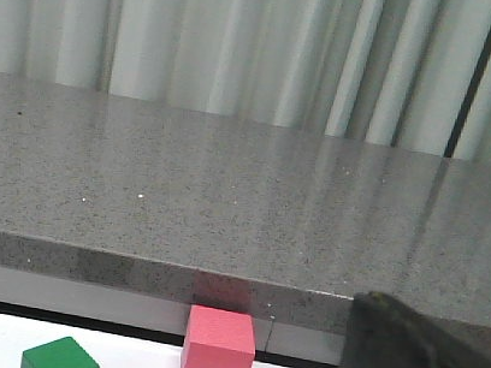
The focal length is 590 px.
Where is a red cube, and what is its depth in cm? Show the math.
Position in the image: (218, 350)
Edges: (183, 348), (251, 361)
Size in pixels = √((251 - 183)² + (361 - 348)²) = 69 px
Physical size ≈ 6.2 cm
Depth = focal length × physical size / size in pixels = 590 × 6.2 / 69 = 53.0 cm
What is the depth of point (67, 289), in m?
0.605
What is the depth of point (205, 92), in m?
1.175
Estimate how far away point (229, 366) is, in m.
0.532
